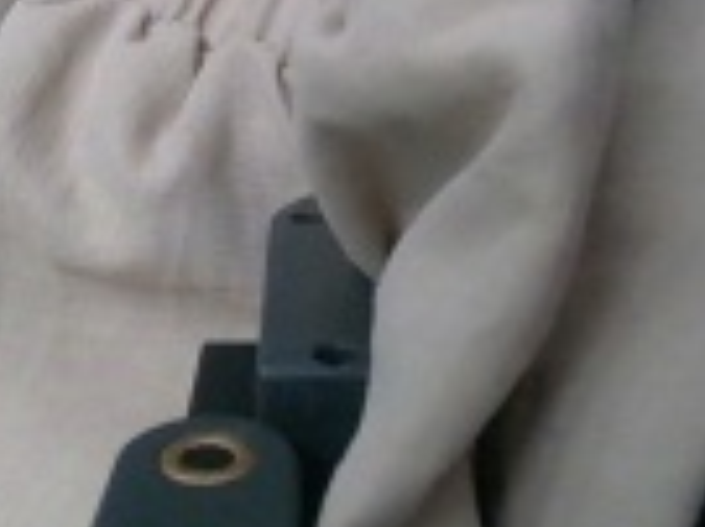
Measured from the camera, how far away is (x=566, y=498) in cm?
6.8

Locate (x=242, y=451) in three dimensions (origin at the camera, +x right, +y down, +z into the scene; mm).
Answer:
(-7, 12, 75)

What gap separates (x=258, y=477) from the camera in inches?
2.85

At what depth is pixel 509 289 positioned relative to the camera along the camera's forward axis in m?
0.062

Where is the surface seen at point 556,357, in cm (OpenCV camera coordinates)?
(1.2, 0.6, 7.0)

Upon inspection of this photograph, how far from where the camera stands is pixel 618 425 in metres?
0.067

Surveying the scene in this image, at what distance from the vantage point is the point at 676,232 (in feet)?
0.226

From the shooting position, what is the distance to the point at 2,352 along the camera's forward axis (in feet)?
0.394

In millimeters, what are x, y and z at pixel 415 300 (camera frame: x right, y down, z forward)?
(3, 2, 64)

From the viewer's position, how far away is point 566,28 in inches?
2.39

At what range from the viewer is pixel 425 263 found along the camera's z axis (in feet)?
0.211

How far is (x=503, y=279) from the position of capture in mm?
62
